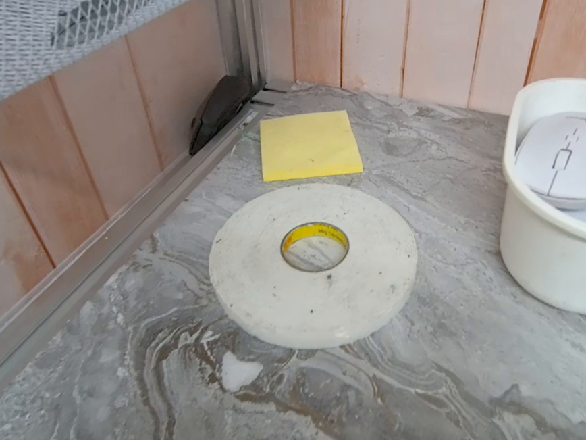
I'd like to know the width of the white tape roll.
119 millimetres
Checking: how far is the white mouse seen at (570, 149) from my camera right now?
281 millimetres
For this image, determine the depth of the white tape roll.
242 millimetres
